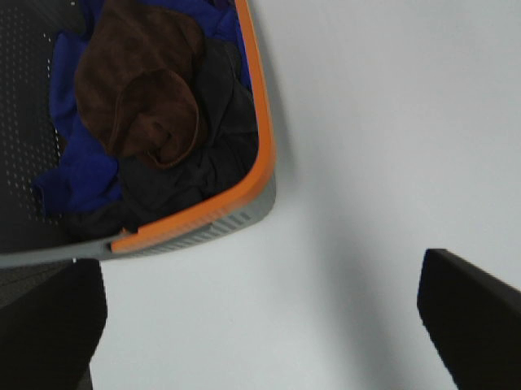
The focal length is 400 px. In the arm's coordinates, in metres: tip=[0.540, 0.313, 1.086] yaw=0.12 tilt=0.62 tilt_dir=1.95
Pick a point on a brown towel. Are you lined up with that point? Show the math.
Brown towel: pixel (142, 57)
Spot straight below the gripper: (308, 277)
Offset right in the picture ~ -0.173 m
Offset up in the picture ~ 0.234 m
Picture right, in the arm's axes = (cos(yaw), sin(yaw)) = (cos(0.12), sin(0.12)) = (0.993, 0.120)
Picture up, in the arm's axes = (-sin(yaw), cos(yaw)) = (-0.120, 0.993)
Move = offset right * picture right + offset up * picture up = -0.173 * (0.993, 0.120) + 0.234 * (-0.120, 0.993) = (-0.200, 0.212) m
New position = tip + move = (0.540, 0.313) + (-0.200, 0.212) = (0.340, 0.525) m
Distance to move = sqrt((-0.200)**2 + 0.212**2) = 0.291 m
Lined up (within 0.02 m)? 0.291 >= 0.02, so no
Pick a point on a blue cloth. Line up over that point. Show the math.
Blue cloth: pixel (82, 186)
Spot straight below the gripper: (308, 277)
Offset right in the picture ~ -0.241 m
Offset up in the picture ~ 0.096 m
Picture right, in the arm's axes = (cos(yaw), sin(yaw)) = (cos(0.12), sin(0.12)) = (0.993, 0.120)
Picture up, in the arm's axes = (-sin(yaw), cos(yaw)) = (-0.120, 0.993)
Move = offset right * picture right + offset up * picture up = -0.241 * (0.993, 0.120) + 0.096 * (-0.120, 0.993) = (-0.251, 0.066) m
New position = tip + move = (0.540, 0.313) + (-0.251, 0.066) = (0.289, 0.379) m
Distance to move = sqrt((-0.251)**2 + 0.066**2) = 0.260 m
Lined up to begin with (within 0.02 m)? 0.260 >= 0.02, so no
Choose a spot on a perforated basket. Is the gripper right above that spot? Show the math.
Perforated basket: pixel (33, 239)
Spot straight below the gripper: (308, 277)
Offset right in the picture ~ -0.256 m
Offset up in the picture ~ 0.034 m
Picture right, in the arm's axes = (cos(yaw), sin(yaw)) = (cos(0.12), sin(0.12)) = (0.993, 0.120)
Picture up, in the arm's axes = (-sin(yaw), cos(yaw)) = (-0.120, 0.993)
Move = offset right * picture right + offset up * picture up = -0.256 * (0.993, 0.120) + 0.034 * (-0.120, 0.993) = (-0.258, 0.003) m
New position = tip + move = (0.540, 0.313) + (-0.258, 0.003) = (0.282, 0.316) m
Distance to move = sqrt((-0.258)**2 + 0.003**2) = 0.258 m
Lined up (within 0.02 m)? 0.258 >= 0.02, so no
